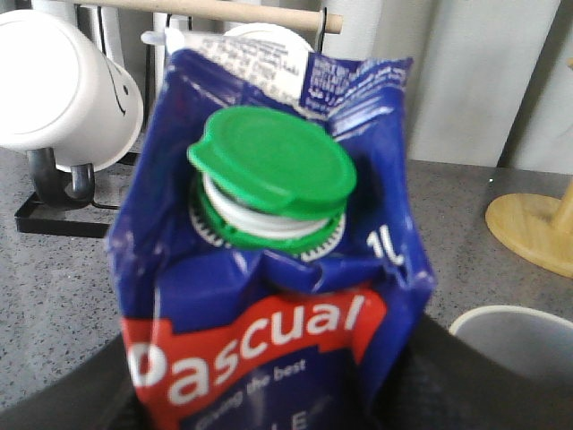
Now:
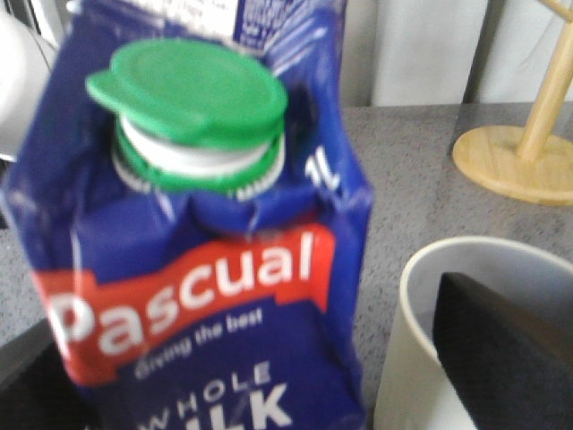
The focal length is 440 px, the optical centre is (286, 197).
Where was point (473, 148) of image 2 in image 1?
[507, 213]
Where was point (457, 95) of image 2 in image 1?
[493, 158]
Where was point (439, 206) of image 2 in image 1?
[469, 267]
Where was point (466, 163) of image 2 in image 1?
[499, 227]
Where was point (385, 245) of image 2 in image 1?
hidden
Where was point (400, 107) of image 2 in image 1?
[434, 163]
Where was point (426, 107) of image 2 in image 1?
[460, 167]
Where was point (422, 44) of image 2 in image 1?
[462, 106]
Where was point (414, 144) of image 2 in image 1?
[447, 202]
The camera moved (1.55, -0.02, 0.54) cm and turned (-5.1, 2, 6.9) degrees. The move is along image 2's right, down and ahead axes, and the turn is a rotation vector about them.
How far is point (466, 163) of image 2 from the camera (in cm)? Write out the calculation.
In image 1: (499, 227)
Lens distortion: small
Corrected for the turn = (499, 227) rotated by (5.1, -2, -6.9) degrees = (480, 163)
Parallax in x = 480 − 466 = 14 px
Pixels from centre = 480 − 286 = 194 px
Depth = (focal length × move right − pixels from centre × move ahead) / parallax = (440 × 1.55 − 194 × 0.54) / 14 = (682 − 104.76) / 14 = 577.24 / 14 = 41.2 cm
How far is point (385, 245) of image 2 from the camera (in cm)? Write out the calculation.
In image 1: hidden, so can't triangulate
Depth by eye ≈ 33.6 cm
